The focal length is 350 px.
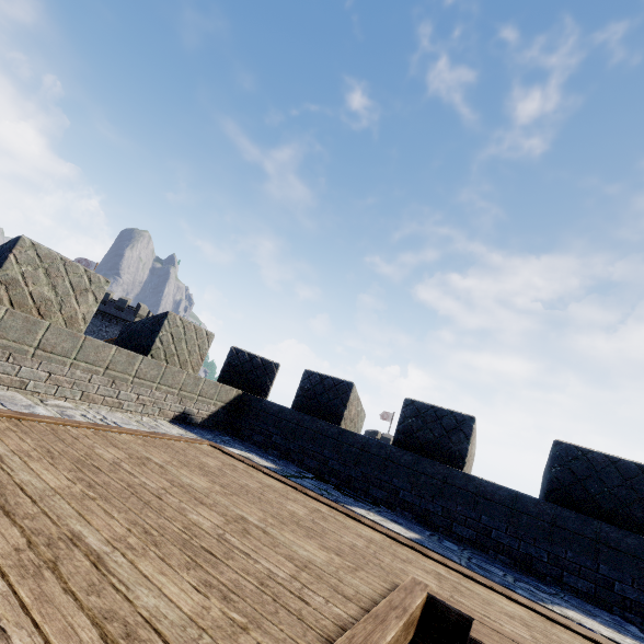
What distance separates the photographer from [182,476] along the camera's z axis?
12.3 feet

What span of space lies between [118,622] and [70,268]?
5356 millimetres

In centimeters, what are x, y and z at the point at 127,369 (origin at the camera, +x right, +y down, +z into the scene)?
(-338, 84, 610)

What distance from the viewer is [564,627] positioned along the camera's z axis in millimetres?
3309

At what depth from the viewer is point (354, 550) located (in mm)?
3386

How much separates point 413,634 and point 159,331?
6115 mm

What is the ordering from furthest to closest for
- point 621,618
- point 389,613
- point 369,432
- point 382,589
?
point 369,432 → point 621,618 → point 382,589 → point 389,613

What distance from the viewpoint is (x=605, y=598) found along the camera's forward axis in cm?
460

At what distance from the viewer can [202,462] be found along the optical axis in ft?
15.3

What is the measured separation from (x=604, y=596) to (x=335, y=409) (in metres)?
4.88

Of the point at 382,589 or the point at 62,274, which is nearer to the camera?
the point at 382,589

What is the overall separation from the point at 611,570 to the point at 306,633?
17.0 feet

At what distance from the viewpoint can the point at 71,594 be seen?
5.03 ft

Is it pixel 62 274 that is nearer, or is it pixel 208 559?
pixel 208 559

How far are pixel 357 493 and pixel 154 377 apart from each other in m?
4.36

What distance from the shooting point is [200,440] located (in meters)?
5.94

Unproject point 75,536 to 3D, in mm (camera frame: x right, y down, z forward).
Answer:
(-1392, 1213, 1974)

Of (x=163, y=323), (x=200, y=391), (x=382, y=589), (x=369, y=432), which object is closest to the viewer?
(x=382, y=589)

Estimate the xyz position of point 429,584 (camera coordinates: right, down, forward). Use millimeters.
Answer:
(990, 2413, 3196)

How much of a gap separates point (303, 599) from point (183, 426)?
550cm

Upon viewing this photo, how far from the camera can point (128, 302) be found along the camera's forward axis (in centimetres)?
5212

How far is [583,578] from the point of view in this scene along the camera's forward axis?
15.6 feet

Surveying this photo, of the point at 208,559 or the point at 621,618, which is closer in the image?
the point at 208,559
